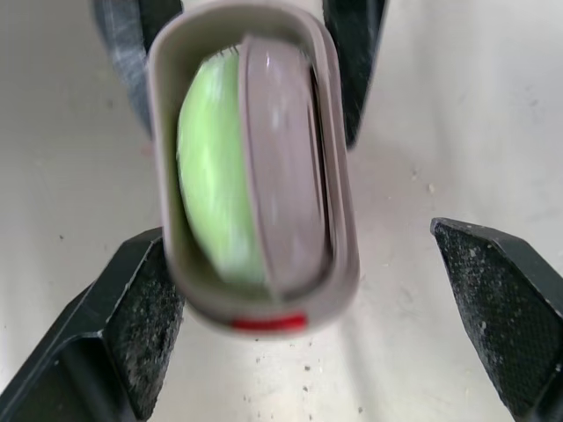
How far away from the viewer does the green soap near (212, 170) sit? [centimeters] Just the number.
6.4
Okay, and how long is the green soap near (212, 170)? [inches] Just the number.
1.8
